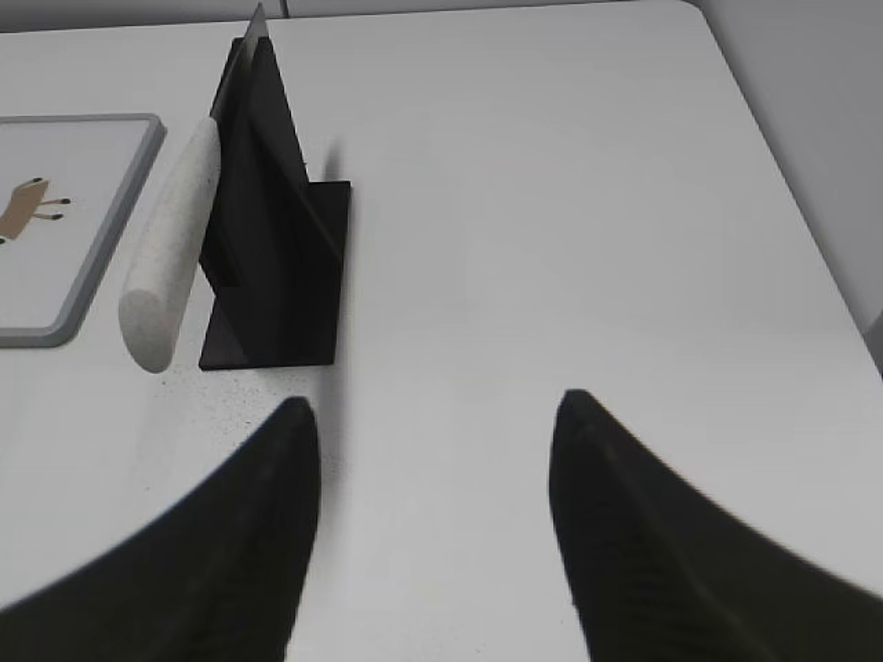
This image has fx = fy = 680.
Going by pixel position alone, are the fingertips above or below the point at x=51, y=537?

above

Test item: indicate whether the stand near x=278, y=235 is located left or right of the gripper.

left

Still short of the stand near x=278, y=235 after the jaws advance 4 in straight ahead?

yes

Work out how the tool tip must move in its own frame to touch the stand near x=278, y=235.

left by 3.4 in; down by 2.0 in; forward by 10.8 in

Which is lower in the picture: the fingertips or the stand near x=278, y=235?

the fingertips

